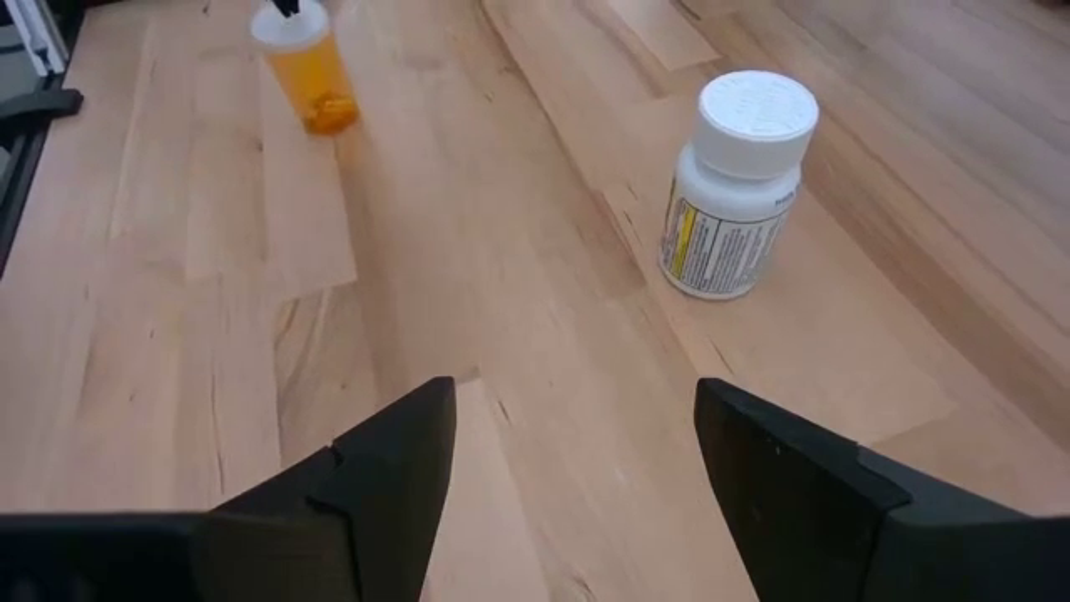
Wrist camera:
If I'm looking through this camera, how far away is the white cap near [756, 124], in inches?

That's 7.6 inches.

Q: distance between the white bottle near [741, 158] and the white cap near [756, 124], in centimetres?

About 1.2 centimetres apart.

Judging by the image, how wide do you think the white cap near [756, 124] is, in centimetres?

Somewhere near 4.0 centimetres.

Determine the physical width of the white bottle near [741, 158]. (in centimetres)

Somewhere near 4.8 centimetres.

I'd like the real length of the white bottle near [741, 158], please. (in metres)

Probably 0.099 metres.

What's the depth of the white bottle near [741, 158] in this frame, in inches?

I'd say 7.8 inches.

